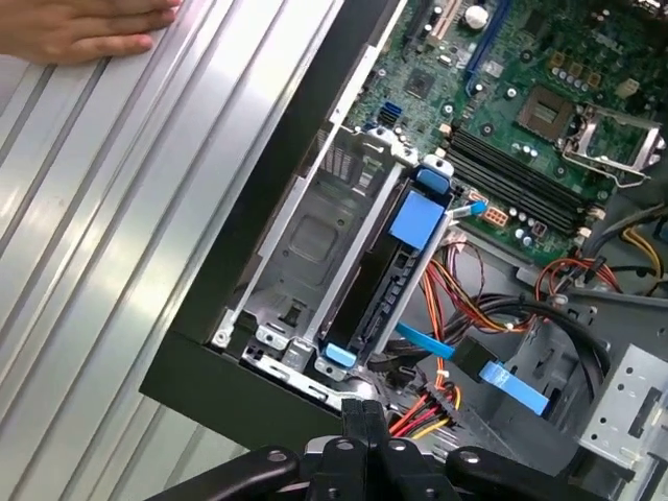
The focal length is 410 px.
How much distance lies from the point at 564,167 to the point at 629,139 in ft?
0.21

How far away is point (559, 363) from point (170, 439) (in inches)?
14.30

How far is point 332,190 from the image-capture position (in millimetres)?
376

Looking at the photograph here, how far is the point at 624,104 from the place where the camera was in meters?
0.36

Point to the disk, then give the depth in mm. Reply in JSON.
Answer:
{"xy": [381, 297], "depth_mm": 227}

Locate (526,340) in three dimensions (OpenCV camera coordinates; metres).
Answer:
(0.151, 0.067, 0.322)

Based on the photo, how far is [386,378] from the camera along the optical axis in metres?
0.32

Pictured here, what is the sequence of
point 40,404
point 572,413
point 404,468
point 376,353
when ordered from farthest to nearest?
point 40,404 → point 572,413 → point 376,353 → point 404,468

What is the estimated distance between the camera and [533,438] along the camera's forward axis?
306 millimetres

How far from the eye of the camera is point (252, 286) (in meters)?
0.21

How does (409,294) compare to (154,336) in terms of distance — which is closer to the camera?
(409,294)

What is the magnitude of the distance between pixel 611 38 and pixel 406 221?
310mm

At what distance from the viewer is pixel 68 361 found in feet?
1.23

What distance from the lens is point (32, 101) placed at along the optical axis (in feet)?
1.22

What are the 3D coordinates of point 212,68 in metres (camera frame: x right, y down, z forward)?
(-0.112, -0.172, 0.376)

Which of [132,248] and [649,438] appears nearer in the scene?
[649,438]

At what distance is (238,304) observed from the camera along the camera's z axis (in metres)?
0.21

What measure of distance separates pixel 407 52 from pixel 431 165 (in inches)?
7.58
